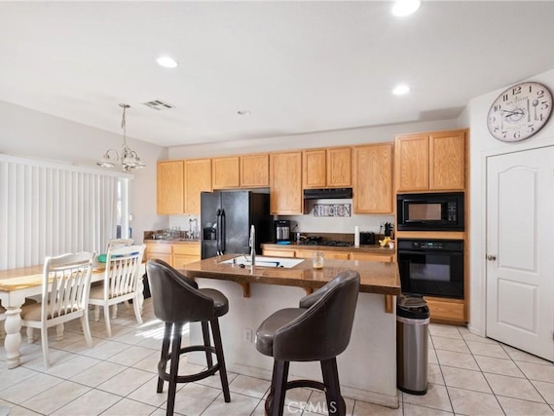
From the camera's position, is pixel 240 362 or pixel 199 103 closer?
pixel 240 362

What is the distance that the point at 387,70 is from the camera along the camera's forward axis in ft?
8.86

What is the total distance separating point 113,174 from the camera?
4789 mm

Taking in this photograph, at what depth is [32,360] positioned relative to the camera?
9.36ft

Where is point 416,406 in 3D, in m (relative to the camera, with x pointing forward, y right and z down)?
(2.09, 0.98, 1.40)

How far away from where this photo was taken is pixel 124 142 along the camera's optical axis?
4883 mm

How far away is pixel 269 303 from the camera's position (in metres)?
2.49

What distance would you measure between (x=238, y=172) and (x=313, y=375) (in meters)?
3.48

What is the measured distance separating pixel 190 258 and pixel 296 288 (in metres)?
3.20

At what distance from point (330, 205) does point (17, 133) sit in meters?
4.18

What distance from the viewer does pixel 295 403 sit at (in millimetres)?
2153

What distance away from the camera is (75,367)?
272cm

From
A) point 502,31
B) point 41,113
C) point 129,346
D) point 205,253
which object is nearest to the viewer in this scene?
point 502,31

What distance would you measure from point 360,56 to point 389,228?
8.55 ft

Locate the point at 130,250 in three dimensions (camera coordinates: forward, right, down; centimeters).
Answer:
(361, -173, 51)

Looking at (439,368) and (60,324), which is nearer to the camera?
(439,368)

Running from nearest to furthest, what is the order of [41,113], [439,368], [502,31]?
[502,31] < [439,368] < [41,113]

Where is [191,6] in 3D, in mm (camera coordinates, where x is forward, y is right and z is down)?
(1878, -529, -1248)

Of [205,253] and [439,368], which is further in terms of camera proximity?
[205,253]

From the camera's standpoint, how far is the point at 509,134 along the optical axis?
9.70ft

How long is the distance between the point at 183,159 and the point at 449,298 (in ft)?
15.6

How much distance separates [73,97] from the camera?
11.1ft

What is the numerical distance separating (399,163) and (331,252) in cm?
149
